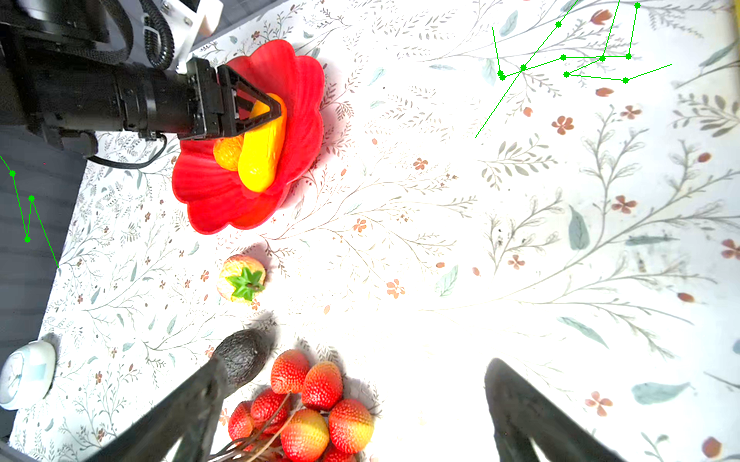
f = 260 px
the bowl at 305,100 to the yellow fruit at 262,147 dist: 3 inches
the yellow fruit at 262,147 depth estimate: 13 inches
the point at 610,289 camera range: 8 inches
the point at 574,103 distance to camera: 9 inches
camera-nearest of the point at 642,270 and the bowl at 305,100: the point at 642,270
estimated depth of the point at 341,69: 14 inches
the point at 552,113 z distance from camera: 10 inches
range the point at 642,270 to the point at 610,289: 1 inch
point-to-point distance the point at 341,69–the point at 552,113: 10 inches
